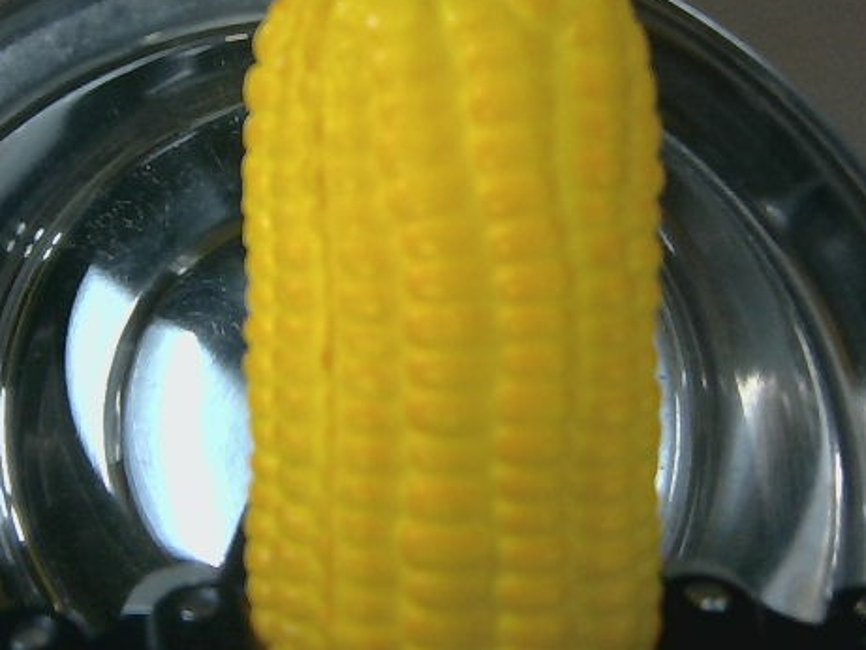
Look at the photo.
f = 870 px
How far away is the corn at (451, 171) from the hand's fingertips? Distance is 3.3 inches.
